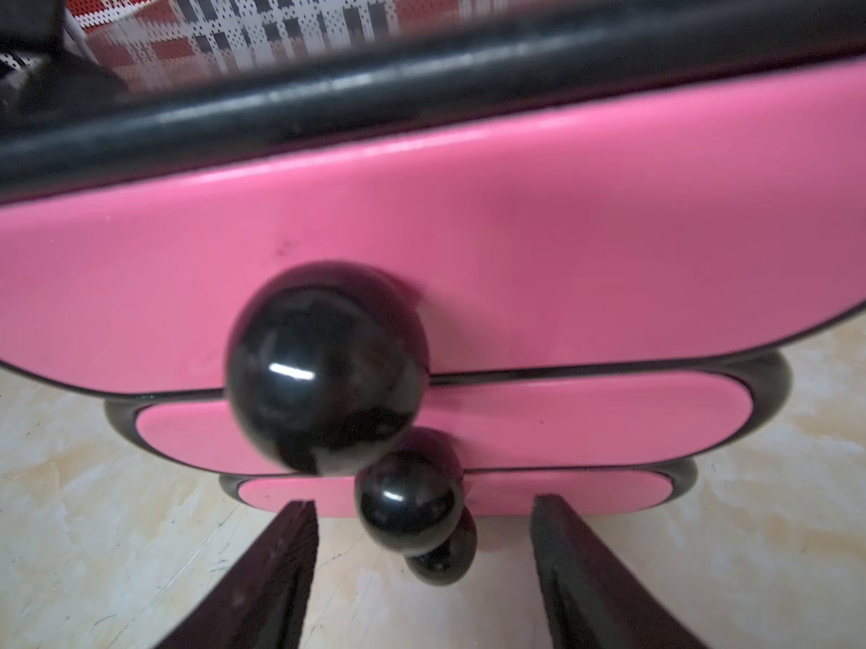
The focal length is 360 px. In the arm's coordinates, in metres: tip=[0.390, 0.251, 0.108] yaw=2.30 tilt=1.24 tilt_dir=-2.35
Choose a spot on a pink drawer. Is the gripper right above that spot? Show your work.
Pink drawer: pixel (660, 415)
Where the gripper would land: (422, 527)
Gap right in the picture: about 0.063 m
Gap up in the picture: about 0.020 m
Picture right, in the arm's axes = (cos(yaw), sin(yaw)) = (cos(2.30), sin(2.30)) = (-0.666, 0.746)
Picture up, in the arm's axes = (-sin(yaw), cos(yaw)) = (-0.746, -0.666)
Move = gap right * picture right + gap up * picture up = 0.063 * (-0.666, 0.746) + 0.020 * (-0.746, -0.666) = (-0.057, 0.034) m
Goal = tip + move = (0.390, 0.251) + (-0.057, 0.034) = (0.333, 0.285) m
Length of the move = sqrt((-0.057)^2 + 0.034^2) = 0.066 m
Lined up (within 0.02 m)? 0.066 >= 0.02, so no
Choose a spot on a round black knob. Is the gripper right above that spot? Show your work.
Round black knob: pixel (288, 363)
Where the gripper would land: (422, 527)
Gap right in the picture: about -0.009 m
Gap up in the picture: about 0.002 m
Picture right, in the arm's axes = (cos(yaw), sin(yaw)) = (cos(2.30), sin(2.30)) = (-0.666, 0.746)
Picture up, in the arm's axes = (-sin(yaw), cos(yaw)) = (-0.746, -0.666)
Move = gap right * picture right + gap up * picture up = -0.009 * (-0.666, 0.746) + 0.002 * (-0.746, -0.666) = (0.005, -0.008) m
Goal = tip + move = (0.390, 0.251) + (0.005, -0.008) = (0.395, 0.243) m
Length of the move = sqrt(0.005^2 + (-0.008)^2) = 0.009 m
Lined up (within 0.02 m)? 0.009 < 0.02, so yes
